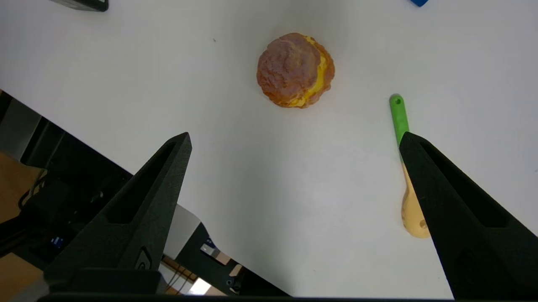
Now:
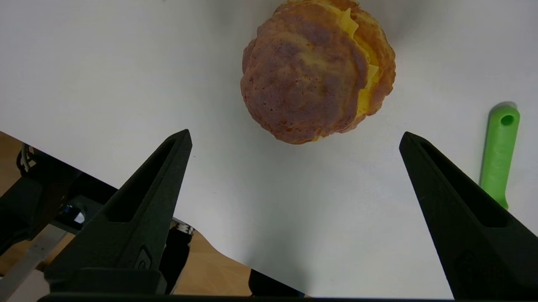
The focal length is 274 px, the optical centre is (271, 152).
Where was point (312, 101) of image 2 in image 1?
[296, 67]
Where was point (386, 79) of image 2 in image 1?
[330, 68]
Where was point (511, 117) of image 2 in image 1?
[399, 100]
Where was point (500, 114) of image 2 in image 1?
[394, 99]
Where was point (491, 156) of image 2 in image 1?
[397, 125]
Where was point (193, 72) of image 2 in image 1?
[225, 81]
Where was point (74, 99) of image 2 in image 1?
[139, 102]
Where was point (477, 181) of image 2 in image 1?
[397, 148]
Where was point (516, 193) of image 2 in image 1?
hidden
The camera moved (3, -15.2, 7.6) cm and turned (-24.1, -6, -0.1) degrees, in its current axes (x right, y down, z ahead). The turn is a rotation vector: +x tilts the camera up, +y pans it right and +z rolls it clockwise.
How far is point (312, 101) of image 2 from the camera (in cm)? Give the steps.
Same point in image 1: (296, 67)
Lens distortion: small
Corrected for the turn = (296, 67) rotated by (24.1, 6, 0.1) degrees = (337, -92)
Disparity in y = -92 - 101 = -193 px
Pixels from centre = -92 - 152 = -244 px
Depth = (focal length * move down - pixels from centre * move ahead) / disparity = (274 * (-15.2) - (-244) * 7.6) / (-193) = (-4164.8 - (-1854.4)) / (-193) = -2310.4 / (-193) = 12.0 cm
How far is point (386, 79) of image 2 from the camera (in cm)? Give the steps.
Same point in image 1: (330, 68)
Lens distortion: small
Corrected for the turn = (330, 68) rotated by (24.1, 6, 0.1) degrees = (383, -94)
Disparity in y = -94 - 79 = -173 px
Pixels from centre = -94 - 152 = -246 px
Depth = (focal length * move down - pixels from centre * move ahead) / disparity = (274 * (-15.2) - (-246) * 7.6) / (-173) = (-4164.8 - (-1869.6)) / (-173) = -2295.2 / (-173) = 13.3 cm
